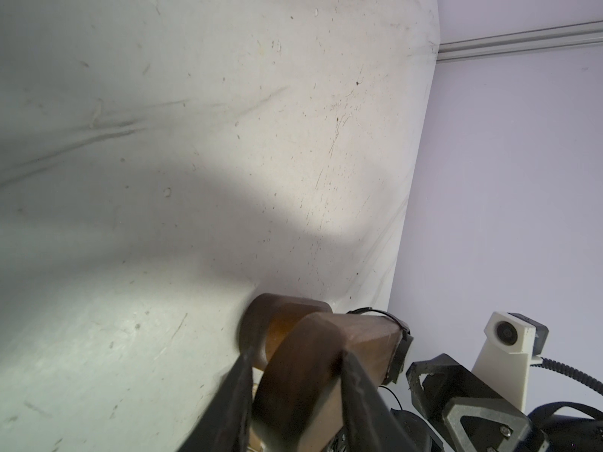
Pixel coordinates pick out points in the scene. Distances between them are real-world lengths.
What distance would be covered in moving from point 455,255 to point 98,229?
2.420ft

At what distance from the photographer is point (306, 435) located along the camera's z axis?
0.081m

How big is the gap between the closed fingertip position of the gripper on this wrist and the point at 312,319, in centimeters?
1.7

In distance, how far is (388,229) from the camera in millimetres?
517

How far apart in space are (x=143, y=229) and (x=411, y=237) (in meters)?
0.708

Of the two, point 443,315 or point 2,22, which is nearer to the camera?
point 2,22

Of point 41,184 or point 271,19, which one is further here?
point 271,19

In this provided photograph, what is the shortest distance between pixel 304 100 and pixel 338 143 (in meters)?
0.074

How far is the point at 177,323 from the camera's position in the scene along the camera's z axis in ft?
0.442

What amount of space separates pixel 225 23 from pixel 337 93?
0.131 m

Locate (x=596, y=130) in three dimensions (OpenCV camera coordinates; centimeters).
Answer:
(61.4, -18.7, 52.9)

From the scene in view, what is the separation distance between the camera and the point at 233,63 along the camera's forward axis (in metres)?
0.132

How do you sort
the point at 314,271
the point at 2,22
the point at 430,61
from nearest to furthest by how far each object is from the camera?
the point at 2,22 < the point at 314,271 < the point at 430,61

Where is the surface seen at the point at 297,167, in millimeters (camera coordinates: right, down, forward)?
(-4, -43, 200)

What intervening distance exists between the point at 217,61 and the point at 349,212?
0.739 feet

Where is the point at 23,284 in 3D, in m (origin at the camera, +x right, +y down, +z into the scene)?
(-0.091, 0.018, 0.082)

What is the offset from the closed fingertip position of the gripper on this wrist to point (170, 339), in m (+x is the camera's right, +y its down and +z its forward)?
(-0.068, 0.006, 0.037)

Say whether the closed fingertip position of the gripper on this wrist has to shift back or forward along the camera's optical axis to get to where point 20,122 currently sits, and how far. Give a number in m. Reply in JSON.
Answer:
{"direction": "back", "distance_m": 0.021}

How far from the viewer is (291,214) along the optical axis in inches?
8.12

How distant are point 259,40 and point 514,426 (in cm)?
34.8

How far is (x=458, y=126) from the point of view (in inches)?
25.72

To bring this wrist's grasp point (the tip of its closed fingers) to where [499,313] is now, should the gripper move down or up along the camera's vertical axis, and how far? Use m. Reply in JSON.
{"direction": "down", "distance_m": 0.039}

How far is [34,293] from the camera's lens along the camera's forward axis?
0.085 meters

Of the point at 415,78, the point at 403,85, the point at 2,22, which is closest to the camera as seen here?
the point at 2,22

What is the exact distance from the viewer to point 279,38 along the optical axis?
0.158m

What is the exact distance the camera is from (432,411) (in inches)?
10.80
